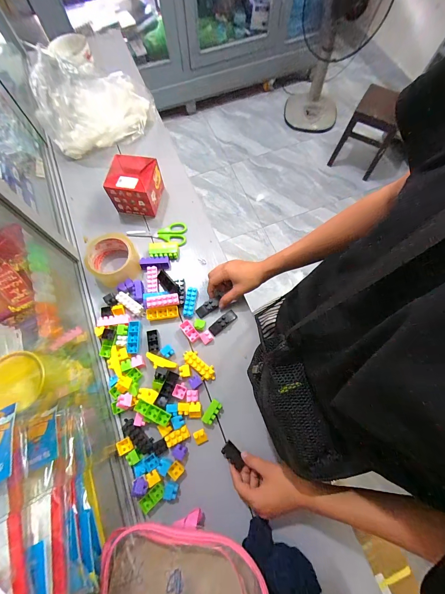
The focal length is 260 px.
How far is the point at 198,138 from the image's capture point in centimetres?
185.5

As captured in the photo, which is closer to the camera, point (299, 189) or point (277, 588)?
point (277, 588)

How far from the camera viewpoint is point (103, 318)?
19.41 inches

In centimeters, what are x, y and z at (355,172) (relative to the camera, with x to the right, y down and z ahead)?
(90.5, -84.6, 173.0)

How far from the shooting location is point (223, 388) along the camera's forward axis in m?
0.470

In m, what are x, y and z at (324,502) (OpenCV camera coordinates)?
(0.130, 0.264, 0.327)

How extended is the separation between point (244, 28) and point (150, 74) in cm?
66.6

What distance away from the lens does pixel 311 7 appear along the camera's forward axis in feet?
5.098

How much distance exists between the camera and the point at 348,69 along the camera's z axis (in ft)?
6.773

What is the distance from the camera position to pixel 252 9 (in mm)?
1621

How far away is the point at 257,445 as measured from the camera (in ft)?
1.421

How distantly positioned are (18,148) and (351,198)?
166.9 cm

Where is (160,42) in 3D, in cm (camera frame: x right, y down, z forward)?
(-40.5, -166.2, 166.6)

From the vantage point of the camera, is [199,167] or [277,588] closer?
[277,588]

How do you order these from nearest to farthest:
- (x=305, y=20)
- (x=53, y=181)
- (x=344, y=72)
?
(x=53, y=181) < (x=305, y=20) < (x=344, y=72)

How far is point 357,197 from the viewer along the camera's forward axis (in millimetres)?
1651

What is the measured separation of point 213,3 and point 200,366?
8.225ft

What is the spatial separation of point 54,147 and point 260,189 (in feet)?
4.261

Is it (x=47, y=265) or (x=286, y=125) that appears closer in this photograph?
(x=47, y=265)

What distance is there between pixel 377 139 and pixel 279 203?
0.748 m

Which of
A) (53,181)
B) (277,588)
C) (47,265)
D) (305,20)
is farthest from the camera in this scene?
(305,20)

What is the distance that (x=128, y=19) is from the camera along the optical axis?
172.8 cm

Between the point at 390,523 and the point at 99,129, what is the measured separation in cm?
88.3
